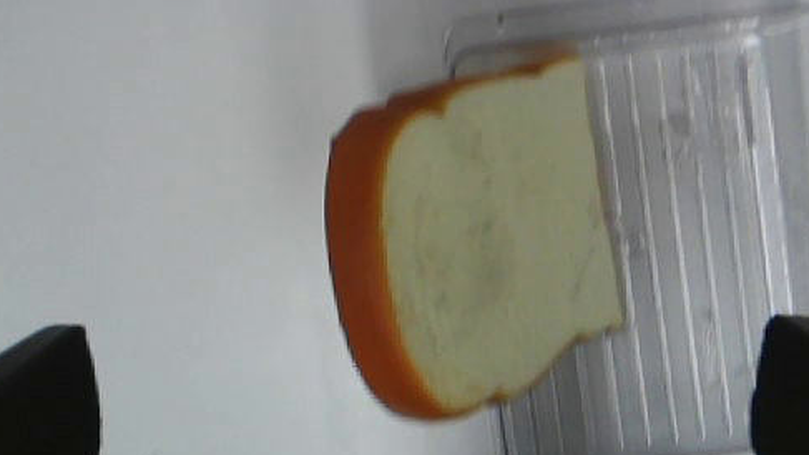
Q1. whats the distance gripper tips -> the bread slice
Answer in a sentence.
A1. From the fingertips, the distance to the bread slice comes to 11.3 centimeters.

